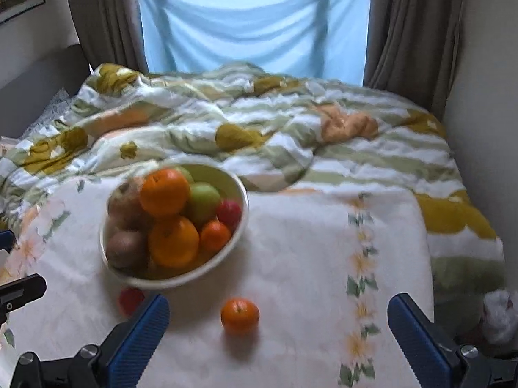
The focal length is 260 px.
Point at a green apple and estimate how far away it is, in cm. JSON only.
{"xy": [205, 198], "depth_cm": 29.0}
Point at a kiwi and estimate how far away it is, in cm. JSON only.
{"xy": [128, 246], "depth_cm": 24.0}
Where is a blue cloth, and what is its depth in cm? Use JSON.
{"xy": [301, 23], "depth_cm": 108.3}
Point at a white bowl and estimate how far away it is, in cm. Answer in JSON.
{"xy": [229, 185], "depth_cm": 34.0}
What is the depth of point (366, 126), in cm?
79.0
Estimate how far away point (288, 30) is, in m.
1.125
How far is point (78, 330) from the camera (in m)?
0.225
